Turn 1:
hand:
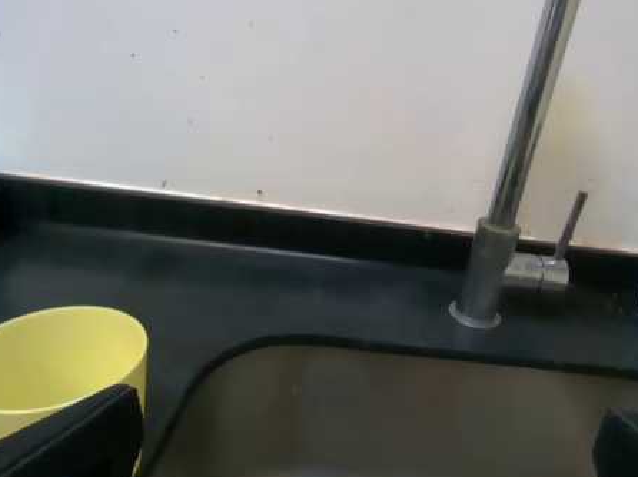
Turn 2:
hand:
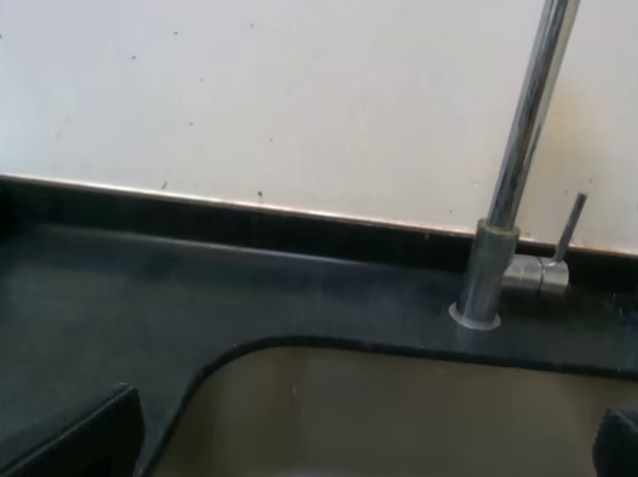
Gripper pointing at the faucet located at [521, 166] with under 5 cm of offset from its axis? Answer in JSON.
{"estimate": false}
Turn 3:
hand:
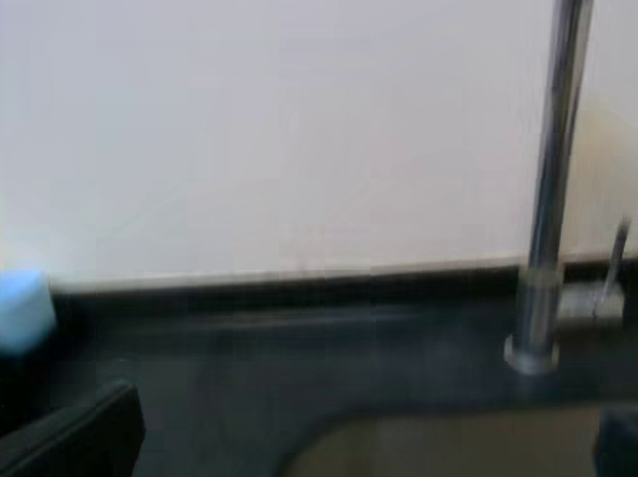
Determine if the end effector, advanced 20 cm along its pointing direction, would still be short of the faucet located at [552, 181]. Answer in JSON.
{"estimate": true}
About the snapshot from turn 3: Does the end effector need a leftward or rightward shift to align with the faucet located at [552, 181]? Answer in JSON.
{"estimate": "right"}
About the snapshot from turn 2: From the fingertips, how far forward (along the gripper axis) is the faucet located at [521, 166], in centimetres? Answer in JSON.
{"estimate_cm": 29.5}
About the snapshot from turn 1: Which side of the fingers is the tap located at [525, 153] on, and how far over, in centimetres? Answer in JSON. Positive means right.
{"right_cm": 11.9}
